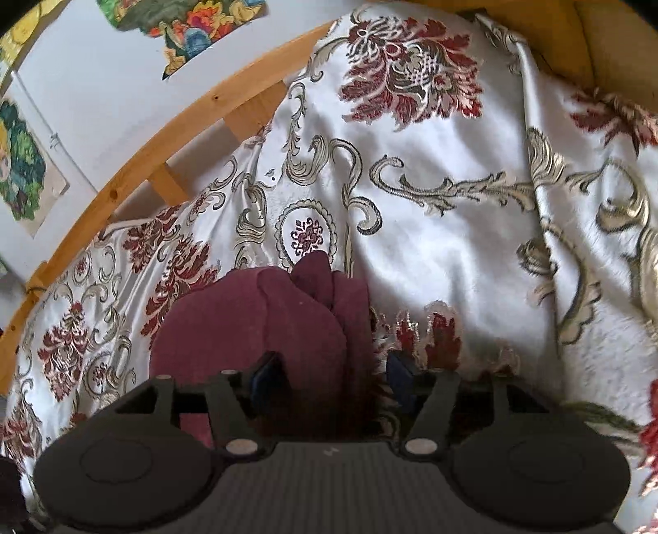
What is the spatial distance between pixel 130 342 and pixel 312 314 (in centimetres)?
33.8

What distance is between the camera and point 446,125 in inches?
7.87

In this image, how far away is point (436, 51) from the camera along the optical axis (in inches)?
8.26

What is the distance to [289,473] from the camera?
51mm

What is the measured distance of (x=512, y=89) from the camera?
0.598ft

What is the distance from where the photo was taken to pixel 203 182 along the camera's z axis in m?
0.518

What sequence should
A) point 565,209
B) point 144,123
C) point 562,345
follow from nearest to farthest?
point 562,345 < point 565,209 < point 144,123

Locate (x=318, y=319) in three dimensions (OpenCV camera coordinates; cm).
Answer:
(-0.7, 1.6, 14.7)

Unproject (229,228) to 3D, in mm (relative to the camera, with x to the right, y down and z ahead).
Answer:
(-113, -63, 317)

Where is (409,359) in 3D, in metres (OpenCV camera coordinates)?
(0.030, 0.029, 0.115)

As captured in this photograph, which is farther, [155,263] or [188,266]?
[155,263]

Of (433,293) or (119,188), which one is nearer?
(433,293)

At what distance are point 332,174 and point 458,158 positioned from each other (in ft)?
0.362

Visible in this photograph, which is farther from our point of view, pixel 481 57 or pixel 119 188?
pixel 119 188

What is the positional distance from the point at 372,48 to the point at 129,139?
0.512 metres

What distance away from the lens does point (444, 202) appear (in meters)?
0.180

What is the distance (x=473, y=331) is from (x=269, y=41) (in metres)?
0.561

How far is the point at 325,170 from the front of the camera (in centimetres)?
26.4

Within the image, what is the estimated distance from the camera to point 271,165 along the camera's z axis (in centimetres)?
33.2

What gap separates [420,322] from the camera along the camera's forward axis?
14.6 cm

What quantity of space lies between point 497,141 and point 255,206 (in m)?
0.242

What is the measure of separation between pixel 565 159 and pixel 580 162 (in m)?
0.010

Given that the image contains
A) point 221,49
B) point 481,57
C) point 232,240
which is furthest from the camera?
point 221,49
